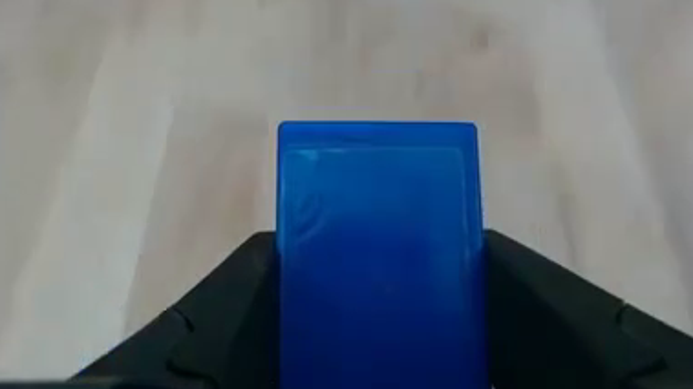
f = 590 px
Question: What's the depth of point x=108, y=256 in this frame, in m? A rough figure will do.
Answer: Close to 0.25 m.

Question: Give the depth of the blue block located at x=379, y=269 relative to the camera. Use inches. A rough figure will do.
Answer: Looks like 4 in.

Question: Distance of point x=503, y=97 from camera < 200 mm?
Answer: No.

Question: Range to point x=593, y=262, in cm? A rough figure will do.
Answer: It's roughly 26 cm from the lens.

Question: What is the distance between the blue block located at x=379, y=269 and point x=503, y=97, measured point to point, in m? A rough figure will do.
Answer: They're about 0.24 m apart.

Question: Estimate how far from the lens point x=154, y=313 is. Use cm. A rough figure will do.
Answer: Around 24 cm.

